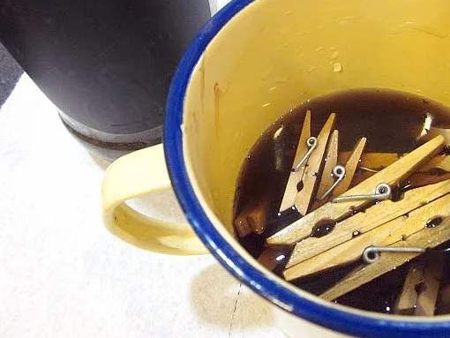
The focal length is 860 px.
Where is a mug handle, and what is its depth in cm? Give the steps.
Position in the image: (135, 222)
Edges: (117, 159), (170, 253)
Size in pixels = √((170 − 117)² + (253 − 159)²) = 108 px
True size ≈ 3.2 cm
Distance from the camera = focal length × true size / size in pixels = 860 × 3.2 / 108 = 25.5 cm
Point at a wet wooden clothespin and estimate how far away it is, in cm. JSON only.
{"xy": [384, 233], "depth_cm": 28.7}
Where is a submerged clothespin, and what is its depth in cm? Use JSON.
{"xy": [376, 218], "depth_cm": 29.1}
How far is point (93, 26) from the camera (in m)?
0.291
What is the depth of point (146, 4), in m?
0.297
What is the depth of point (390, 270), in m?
0.284
